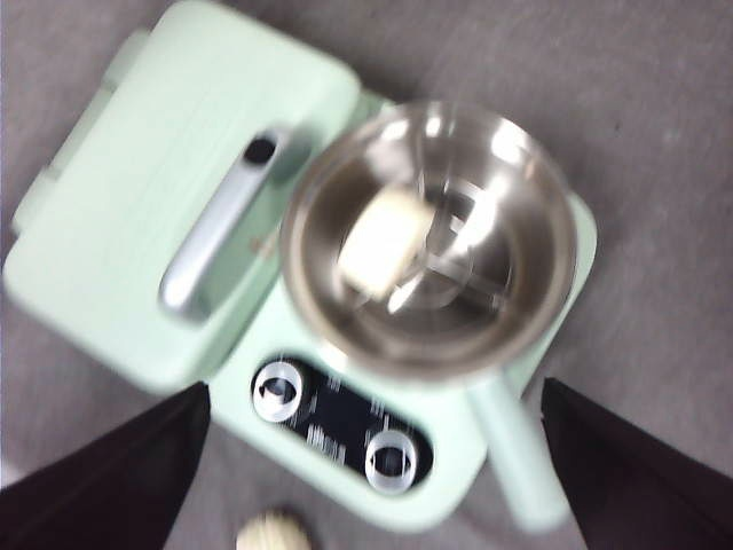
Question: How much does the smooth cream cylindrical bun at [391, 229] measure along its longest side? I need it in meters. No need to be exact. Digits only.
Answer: 0.07

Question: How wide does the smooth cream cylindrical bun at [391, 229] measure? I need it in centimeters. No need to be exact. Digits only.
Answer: 4

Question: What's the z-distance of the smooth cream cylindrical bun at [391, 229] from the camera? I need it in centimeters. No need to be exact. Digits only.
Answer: 29

